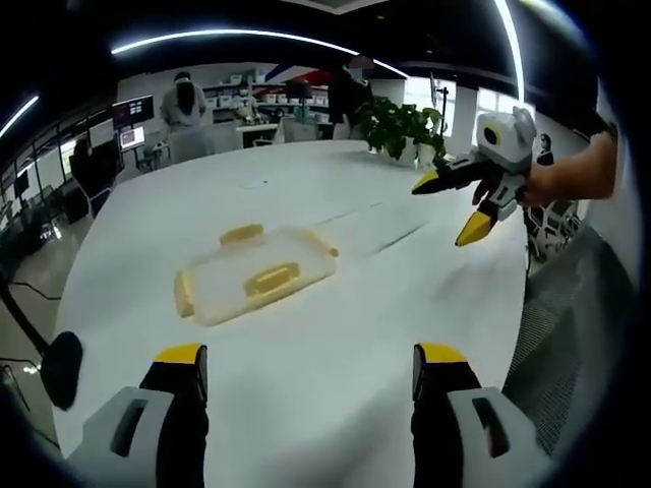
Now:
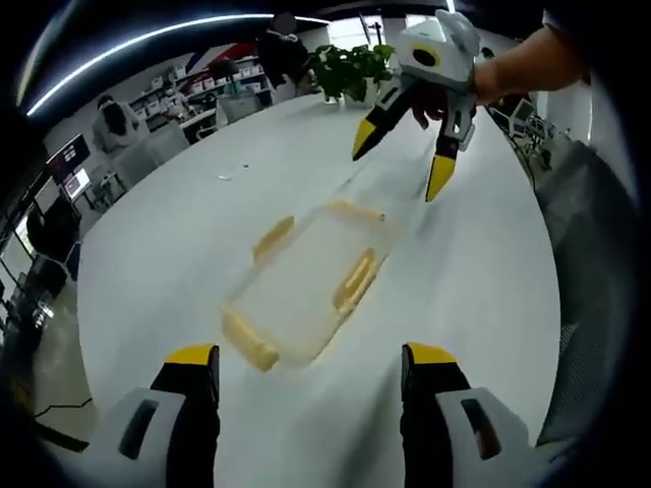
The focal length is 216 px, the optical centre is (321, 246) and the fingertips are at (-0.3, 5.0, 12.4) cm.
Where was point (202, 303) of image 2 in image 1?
[173, 262]
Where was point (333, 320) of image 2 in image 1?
[244, 306]
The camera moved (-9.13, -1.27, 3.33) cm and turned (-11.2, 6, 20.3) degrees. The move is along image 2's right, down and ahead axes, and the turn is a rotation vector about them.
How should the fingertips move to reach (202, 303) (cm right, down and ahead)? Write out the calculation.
In image 1: (173, 262)
Lens distortion: too large to triangulate
Estimated depth ≈ 20.9 cm
Right of the camera ≈ -13.3 cm
Down from the camera ≈ 6.4 cm
From the fingertips = (right, down, depth) - fingertips = (-13.3, 6.4, 20.9) - (-0.3, 5.0, 12.4) = (-13.0, 1.4, 8.5) cm
Would the fingertips close on that exact spot? no
